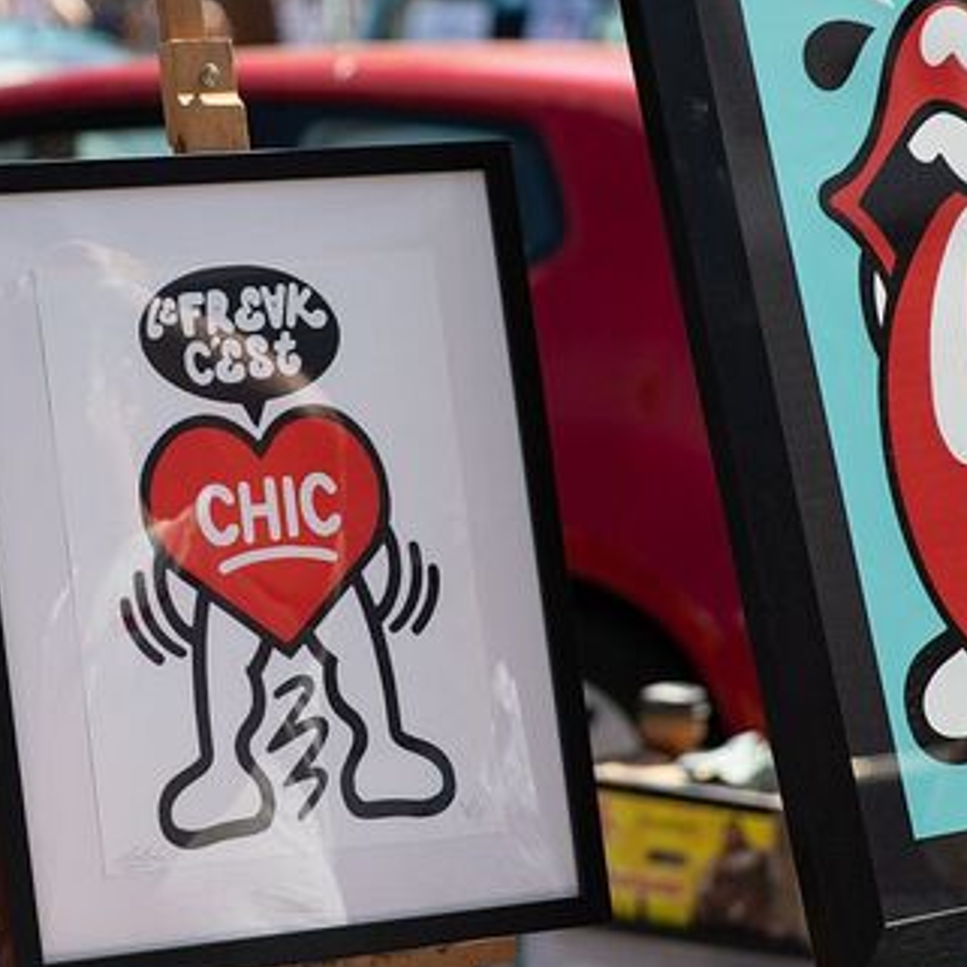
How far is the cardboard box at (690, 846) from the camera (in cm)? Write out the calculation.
Edges: (606, 857), (792, 857)
Real size ≈ 25.6 cm
Apparent size = 792 − 606 = 186 px
Focal length ≈ 3280 px
Distance from the camera = focal length × real size / apparent size = 3280 × 25.6 / 186 = 451.4 cm
